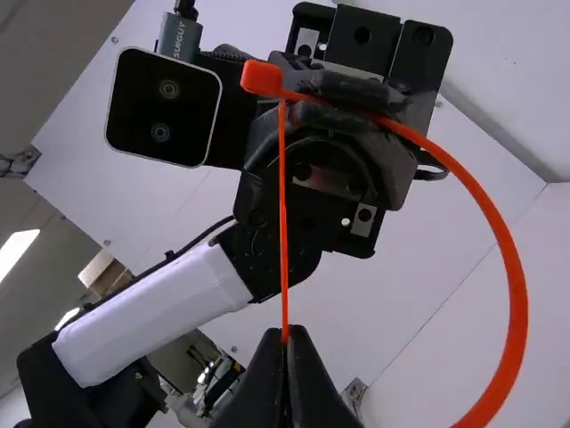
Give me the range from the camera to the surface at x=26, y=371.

280 mm

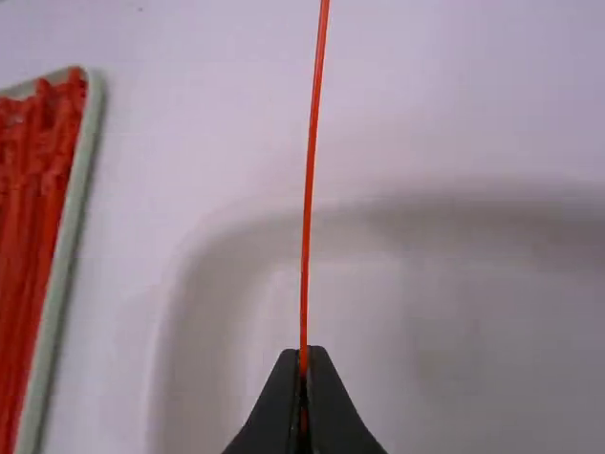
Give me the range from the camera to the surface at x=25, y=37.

358 mm

